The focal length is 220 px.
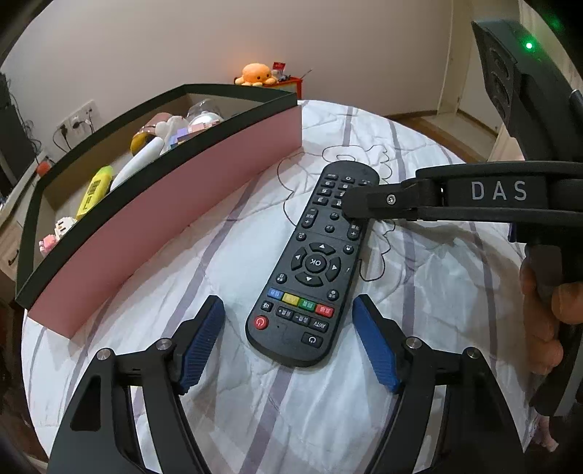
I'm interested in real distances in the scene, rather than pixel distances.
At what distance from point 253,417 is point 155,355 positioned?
0.181 ft

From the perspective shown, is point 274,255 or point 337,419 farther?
point 274,255

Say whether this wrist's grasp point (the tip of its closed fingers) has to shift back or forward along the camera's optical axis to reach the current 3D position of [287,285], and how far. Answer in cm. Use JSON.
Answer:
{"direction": "back", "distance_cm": 1.9}

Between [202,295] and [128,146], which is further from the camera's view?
[128,146]

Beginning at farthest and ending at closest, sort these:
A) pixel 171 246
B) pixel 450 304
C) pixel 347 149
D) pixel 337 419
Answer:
pixel 347 149
pixel 171 246
pixel 450 304
pixel 337 419

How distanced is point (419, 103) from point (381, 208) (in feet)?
8.660

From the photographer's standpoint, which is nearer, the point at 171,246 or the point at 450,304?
the point at 450,304

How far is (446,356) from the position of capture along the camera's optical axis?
6.0cm

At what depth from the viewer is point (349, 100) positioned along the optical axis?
4.668ft

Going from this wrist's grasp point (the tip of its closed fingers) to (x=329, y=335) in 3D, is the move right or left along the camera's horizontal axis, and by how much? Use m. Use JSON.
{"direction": "right", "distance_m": 0.020}

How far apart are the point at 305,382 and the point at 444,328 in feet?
0.272

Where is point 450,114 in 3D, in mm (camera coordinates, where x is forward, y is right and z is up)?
(2184, 2371, 1789)

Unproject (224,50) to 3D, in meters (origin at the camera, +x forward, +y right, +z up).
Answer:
(0.801, -0.304, 0.951)

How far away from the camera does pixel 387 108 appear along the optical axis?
5.422ft

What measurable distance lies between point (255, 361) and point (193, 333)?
37 millimetres

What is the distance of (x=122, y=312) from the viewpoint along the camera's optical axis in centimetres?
11.4

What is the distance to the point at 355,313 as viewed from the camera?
0.340 feet

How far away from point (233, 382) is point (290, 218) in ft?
0.352

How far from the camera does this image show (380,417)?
75 millimetres

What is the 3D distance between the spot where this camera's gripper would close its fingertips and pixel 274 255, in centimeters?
2.6

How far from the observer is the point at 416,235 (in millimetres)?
137

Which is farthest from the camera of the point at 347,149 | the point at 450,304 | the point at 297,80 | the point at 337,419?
the point at 297,80

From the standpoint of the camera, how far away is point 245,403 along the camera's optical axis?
85mm

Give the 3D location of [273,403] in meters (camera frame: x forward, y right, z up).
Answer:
(0.085, -0.006, -0.077)

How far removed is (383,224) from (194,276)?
5.08 inches

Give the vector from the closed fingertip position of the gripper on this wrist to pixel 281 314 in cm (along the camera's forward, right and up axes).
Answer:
(-2.8, -0.1, -0.1)

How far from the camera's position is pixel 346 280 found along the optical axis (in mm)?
109
